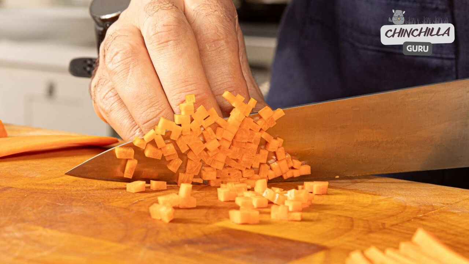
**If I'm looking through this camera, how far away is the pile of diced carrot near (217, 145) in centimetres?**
37.2 centimeters

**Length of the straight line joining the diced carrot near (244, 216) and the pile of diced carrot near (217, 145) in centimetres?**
5.5 centimeters

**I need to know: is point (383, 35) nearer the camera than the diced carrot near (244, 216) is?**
no

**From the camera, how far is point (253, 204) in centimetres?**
35.0 centimeters

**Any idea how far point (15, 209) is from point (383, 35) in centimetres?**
26.3 centimeters

